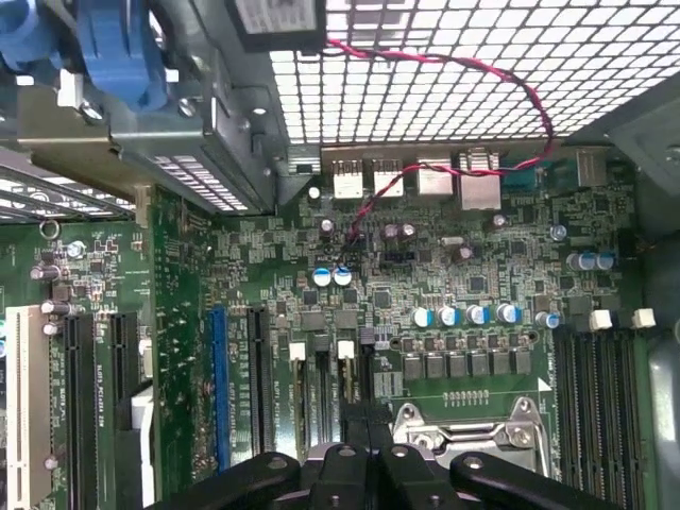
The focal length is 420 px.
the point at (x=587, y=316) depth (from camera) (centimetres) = 19
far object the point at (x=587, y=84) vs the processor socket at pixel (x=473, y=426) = processor socket at pixel (x=473, y=426)
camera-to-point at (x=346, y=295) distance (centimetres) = 20
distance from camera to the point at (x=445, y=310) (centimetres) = 19
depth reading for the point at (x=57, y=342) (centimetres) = 19
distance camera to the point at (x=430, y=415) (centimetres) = 20
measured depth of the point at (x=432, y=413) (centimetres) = 20
